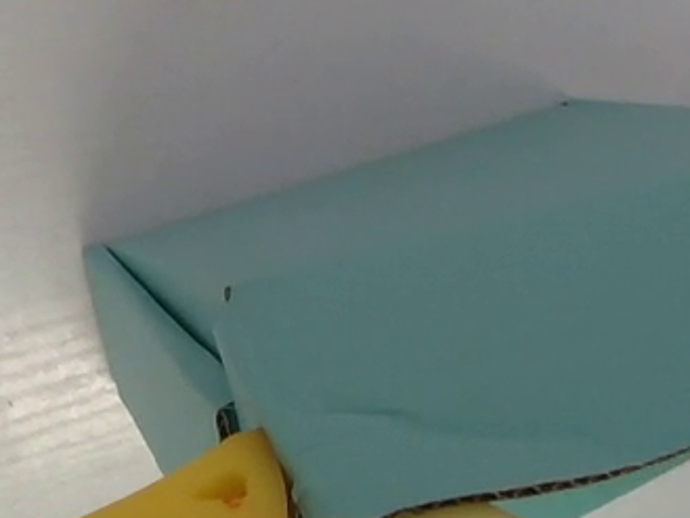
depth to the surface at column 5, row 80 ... 168 millimeters
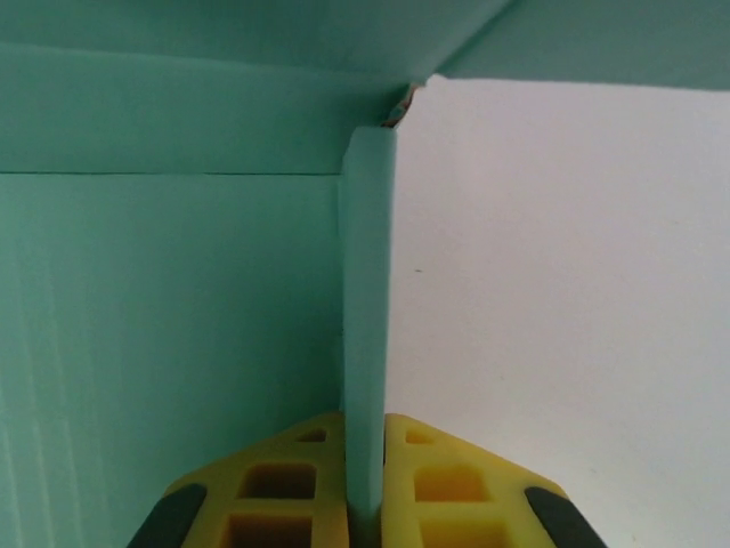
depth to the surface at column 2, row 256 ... 90 millimeters
